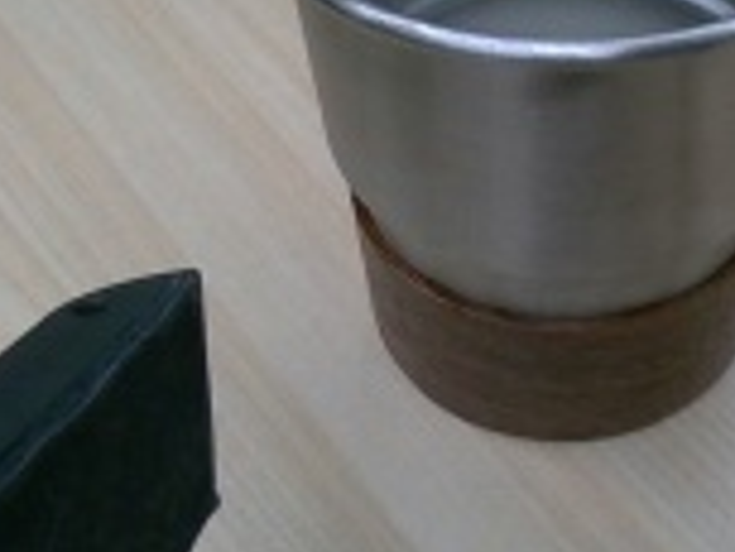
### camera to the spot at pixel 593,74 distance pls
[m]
The depth is 0.103 m.

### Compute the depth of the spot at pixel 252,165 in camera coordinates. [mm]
Roughly 218 mm.

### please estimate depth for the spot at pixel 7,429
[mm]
Around 72 mm.

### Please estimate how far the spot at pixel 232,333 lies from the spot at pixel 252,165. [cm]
Roughly 4.2 cm in a straight line.

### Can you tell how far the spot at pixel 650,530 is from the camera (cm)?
Maybe 15.7 cm.

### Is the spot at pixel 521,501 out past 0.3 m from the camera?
No

